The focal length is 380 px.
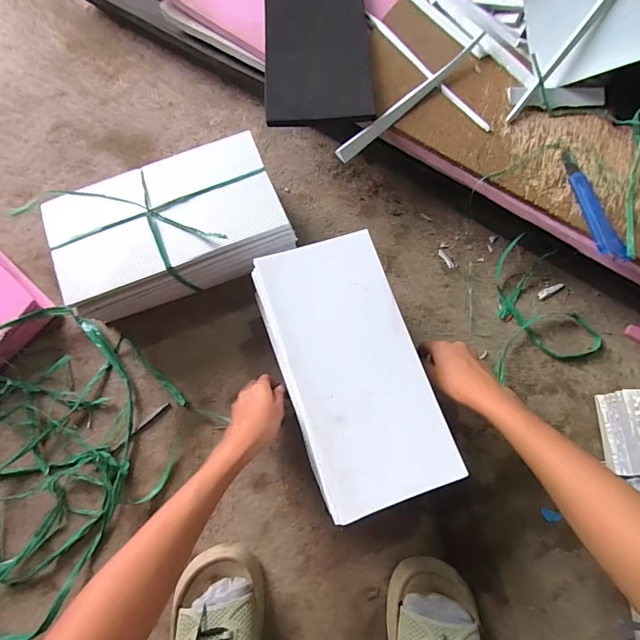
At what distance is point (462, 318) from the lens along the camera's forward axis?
557 millimetres

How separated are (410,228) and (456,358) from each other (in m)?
0.247

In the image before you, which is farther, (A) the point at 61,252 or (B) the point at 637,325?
(B) the point at 637,325

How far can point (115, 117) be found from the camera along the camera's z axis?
0.663m

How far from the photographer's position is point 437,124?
21.11 inches

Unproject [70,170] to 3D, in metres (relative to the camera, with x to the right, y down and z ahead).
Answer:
(-0.418, -0.252, 0.639)

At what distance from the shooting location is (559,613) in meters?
0.463

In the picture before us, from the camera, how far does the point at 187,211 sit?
1.571 feet

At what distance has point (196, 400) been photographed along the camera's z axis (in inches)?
20.94

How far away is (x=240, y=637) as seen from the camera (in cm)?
40.7

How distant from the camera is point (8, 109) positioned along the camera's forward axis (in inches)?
26.46

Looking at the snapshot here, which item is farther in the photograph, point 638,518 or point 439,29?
point 439,29

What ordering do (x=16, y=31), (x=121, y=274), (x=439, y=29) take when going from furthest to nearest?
(x=16, y=31)
(x=439, y=29)
(x=121, y=274)

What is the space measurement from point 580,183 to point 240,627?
67.3 cm

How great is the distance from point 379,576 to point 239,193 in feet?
1.677

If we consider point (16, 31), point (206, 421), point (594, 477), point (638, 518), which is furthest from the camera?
point (16, 31)

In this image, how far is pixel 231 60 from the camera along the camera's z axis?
2.023 ft

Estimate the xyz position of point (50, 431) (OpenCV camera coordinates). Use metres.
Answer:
(-0.364, 0.151, 0.514)

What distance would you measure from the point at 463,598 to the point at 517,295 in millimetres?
399

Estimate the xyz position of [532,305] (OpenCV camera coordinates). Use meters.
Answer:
(0.314, -0.022, 0.563)

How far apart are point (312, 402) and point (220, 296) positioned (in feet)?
0.848

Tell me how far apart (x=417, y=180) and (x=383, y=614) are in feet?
1.986
